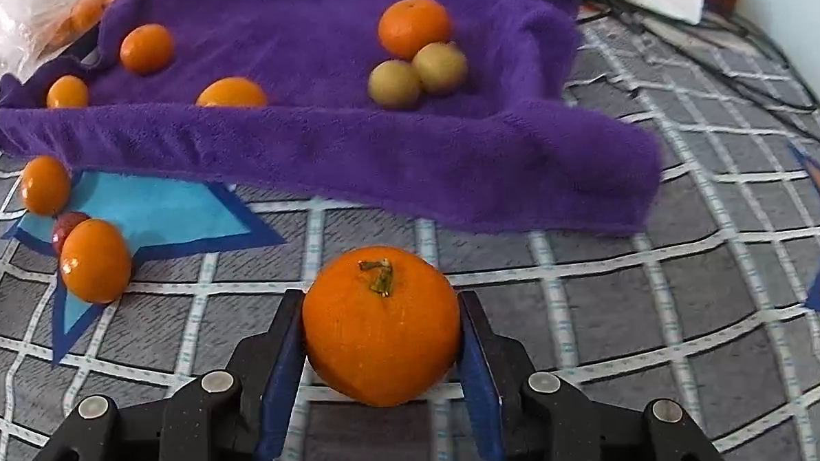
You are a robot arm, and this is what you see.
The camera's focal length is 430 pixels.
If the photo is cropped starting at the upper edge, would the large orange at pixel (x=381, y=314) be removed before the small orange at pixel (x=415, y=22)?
No
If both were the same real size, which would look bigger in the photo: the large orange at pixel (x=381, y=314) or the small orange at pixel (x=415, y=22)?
The large orange
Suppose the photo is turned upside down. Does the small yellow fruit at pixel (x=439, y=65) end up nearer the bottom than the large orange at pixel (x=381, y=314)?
Yes
